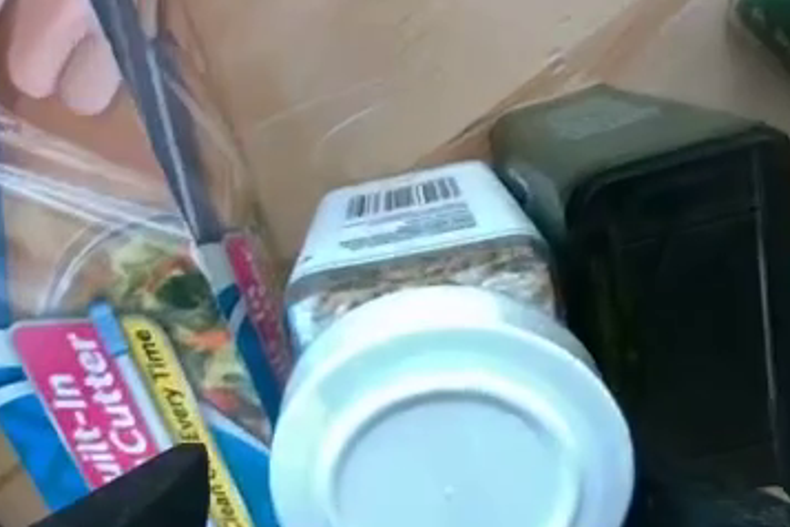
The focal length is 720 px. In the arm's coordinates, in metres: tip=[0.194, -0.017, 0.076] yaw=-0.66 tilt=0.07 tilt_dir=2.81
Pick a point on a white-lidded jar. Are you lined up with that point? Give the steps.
White-lidded jar: pixel (445, 459)
Spot straight below the gripper: (394, 467)
Gap right in the image ≈ 0.006 m
Gap up in the image ≈ 0.014 m
Image right, in the arm's axes = (cos(yaw), sin(yaw)) = (cos(-0.66), sin(-0.66)) = (0.790, -0.613)
Image up, in the arm's axes = (-sin(yaw), cos(yaw)) = (0.613, 0.790)
Move = gap right · image right + gap up · image up = 0.006 · (0.790, -0.613) + 0.014 · (0.613, 0.790) = (0.013, 0.007) m
New position = tip + move = (0.194, -0.017) + (0.013, 0.007) = (0.207, -0.010) m
Distance to move = √(0.013² + 0.007²) = 0.015 m
Lined up (within 0.02 m)? 0.015 < 0.02, so yes
